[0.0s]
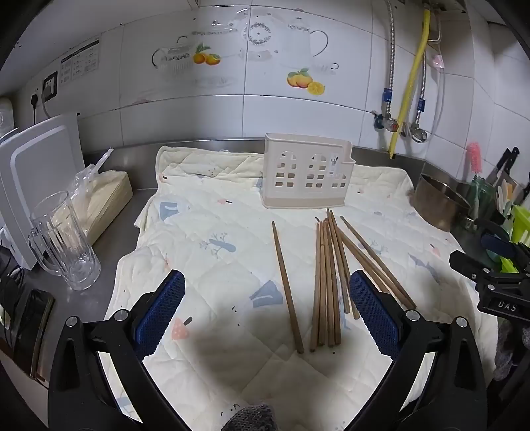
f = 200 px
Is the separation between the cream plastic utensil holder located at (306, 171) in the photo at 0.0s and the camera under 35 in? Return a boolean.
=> True
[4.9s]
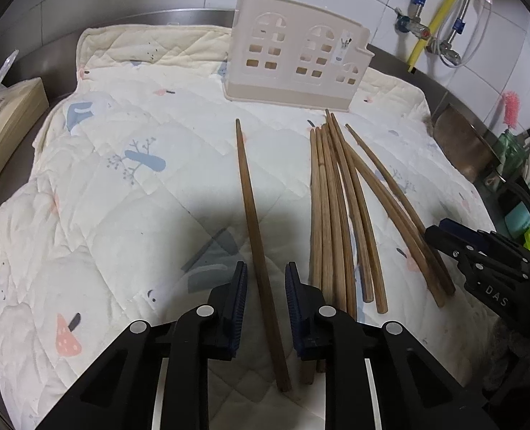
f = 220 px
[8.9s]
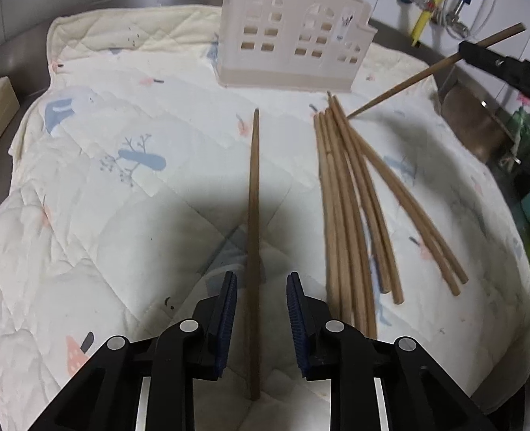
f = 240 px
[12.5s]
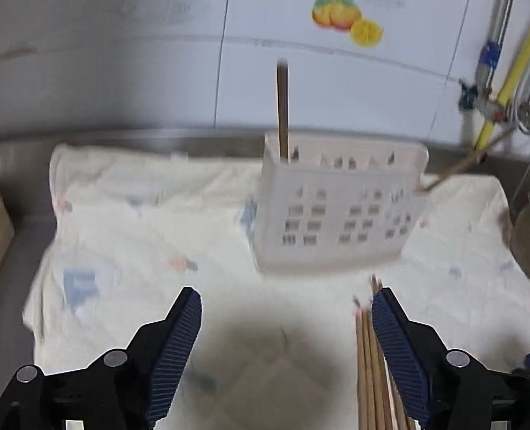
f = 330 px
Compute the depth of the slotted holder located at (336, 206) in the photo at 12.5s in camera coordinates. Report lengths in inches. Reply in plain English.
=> The slotted holder located at (336, 206) in the photo at 12.5s appears at a camera distance of 12.1 in.
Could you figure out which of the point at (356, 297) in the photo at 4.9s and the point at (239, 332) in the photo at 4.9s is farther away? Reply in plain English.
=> Looking at the point at (356, 297) in the photo at 4.9s and the point at (239, 332) in the photo at 4.9s, the one further back is the point at (356, 297) in the photo at 4.9s.
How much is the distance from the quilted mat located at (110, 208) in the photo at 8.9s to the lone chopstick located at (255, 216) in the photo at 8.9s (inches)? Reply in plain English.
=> The lone chopstick located at (255, 216) in the photo at 8.9s lies at a distance from the quilted mat located at (110, 208) in the photo at 8.9s of about 4.1 in.
